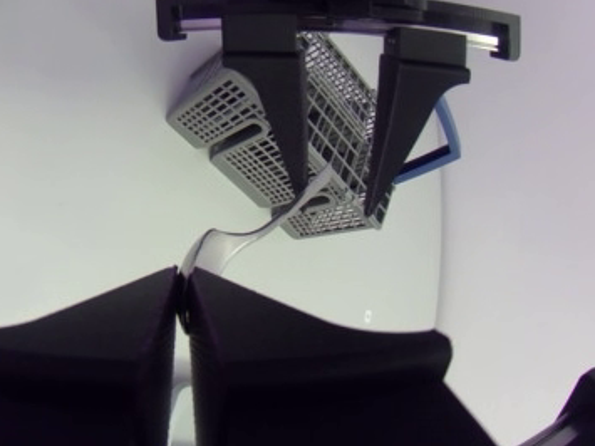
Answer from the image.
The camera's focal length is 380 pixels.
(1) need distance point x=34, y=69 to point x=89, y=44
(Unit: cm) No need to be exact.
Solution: Around 7 centimetres.
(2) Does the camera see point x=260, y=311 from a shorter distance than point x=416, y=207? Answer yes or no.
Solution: Yes.
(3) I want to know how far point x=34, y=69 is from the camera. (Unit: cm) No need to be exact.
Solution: Around 26 centimetres.
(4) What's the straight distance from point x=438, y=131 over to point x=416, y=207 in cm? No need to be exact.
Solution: Around 28 centimetres.
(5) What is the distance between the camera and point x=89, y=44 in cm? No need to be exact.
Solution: Around 30 centimetres.
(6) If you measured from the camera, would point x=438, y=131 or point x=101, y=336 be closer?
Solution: Point x=101, y=336.
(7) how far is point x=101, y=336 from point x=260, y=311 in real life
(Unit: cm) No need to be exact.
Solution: Around 3 centimetres.
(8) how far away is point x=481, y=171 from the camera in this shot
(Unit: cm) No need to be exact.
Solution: Around 77 centimetres.
